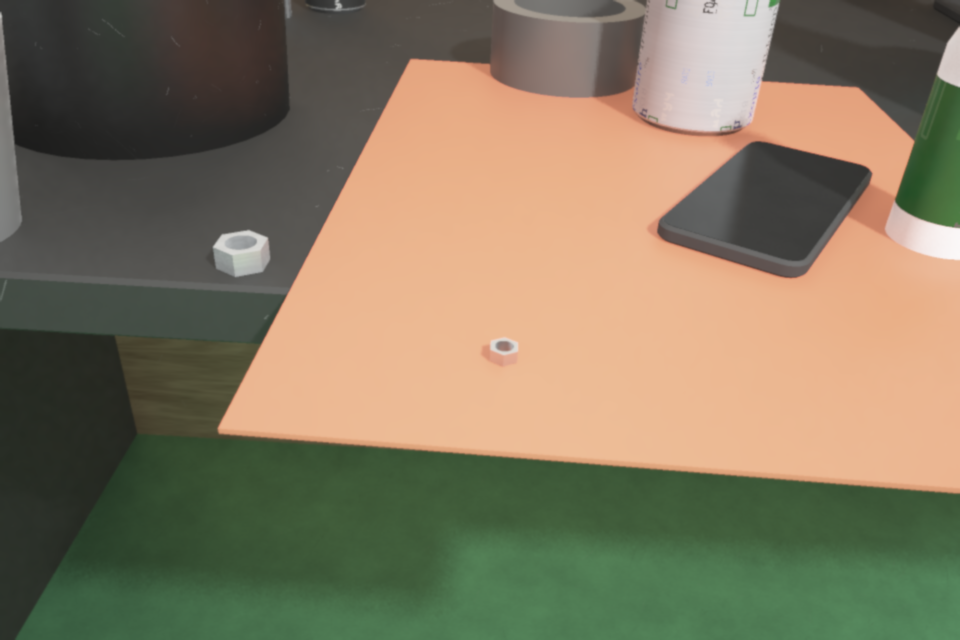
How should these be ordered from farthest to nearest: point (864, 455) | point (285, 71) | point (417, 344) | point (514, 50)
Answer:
1. point (514, 50)
2. point (285, 71)
3. point (417, 344)
4. point (864, 455)

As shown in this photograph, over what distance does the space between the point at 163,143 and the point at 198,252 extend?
0.113 meters

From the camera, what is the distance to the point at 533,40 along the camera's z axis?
1.754 ft

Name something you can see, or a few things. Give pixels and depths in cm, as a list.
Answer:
- nut (241, 253): 33.2 cm

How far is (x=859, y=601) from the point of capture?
1074 mm

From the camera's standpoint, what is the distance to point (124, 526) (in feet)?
3.694

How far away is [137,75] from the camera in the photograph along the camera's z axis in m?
0.411

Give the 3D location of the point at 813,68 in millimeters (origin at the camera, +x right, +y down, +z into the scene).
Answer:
(258, -194, 643)

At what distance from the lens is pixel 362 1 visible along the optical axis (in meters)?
0.733

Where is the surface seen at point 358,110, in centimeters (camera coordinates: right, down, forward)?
(-7.5, -12.9, 51.4)

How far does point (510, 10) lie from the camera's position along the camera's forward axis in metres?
0.542

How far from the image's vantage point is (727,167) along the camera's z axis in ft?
1.421

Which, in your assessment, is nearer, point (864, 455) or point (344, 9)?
point (864, 455)

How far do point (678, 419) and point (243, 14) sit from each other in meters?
0.312

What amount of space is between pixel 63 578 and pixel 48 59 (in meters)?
0.850

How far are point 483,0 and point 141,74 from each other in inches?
18.19

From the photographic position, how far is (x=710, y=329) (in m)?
0.315

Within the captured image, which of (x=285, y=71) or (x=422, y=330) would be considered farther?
(x=285, y=71)
